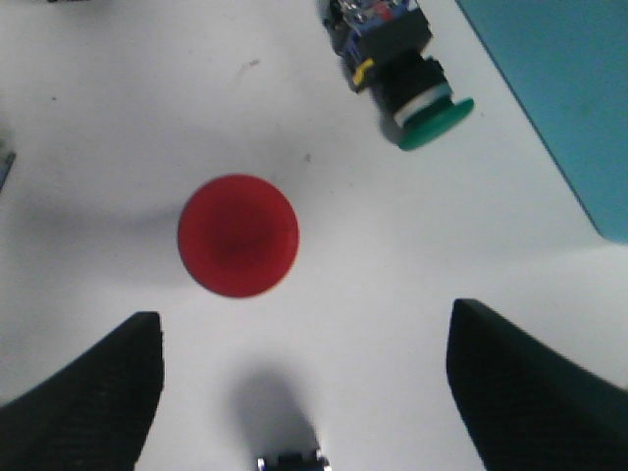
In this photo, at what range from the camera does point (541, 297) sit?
0.803 ft

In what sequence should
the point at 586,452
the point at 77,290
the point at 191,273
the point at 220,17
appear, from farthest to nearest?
the point at 220,17 → the point at 77,290 → the point at 191,273 → the point at 586,452

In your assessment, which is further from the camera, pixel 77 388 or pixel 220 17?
pixel 220 17

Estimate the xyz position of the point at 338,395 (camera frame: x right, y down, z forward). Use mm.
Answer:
(11, 85, 224)

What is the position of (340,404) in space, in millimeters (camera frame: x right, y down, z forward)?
(12, 88, 224)

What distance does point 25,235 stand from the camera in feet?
0.70

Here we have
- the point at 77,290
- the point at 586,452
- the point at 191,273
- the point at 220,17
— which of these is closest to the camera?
the point at 586,452

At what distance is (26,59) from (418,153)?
18.9 cm

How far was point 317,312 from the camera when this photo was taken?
8.97 inches

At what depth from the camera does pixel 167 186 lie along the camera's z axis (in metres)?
0.23

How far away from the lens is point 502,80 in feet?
0.84

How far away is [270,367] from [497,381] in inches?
5.84

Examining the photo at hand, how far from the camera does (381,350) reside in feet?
0.75

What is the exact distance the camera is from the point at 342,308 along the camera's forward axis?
0.753 ft

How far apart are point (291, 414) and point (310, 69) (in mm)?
165

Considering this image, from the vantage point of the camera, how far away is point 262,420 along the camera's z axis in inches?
8.60

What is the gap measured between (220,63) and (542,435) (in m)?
0.21

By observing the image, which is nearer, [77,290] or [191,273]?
[191,273]

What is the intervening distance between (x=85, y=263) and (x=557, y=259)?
229 millimetres

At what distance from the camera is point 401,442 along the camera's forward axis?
226 mm

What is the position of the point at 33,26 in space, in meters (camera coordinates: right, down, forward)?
(-0.129, -0.086, 0.223)

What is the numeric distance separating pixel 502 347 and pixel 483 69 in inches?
7.95
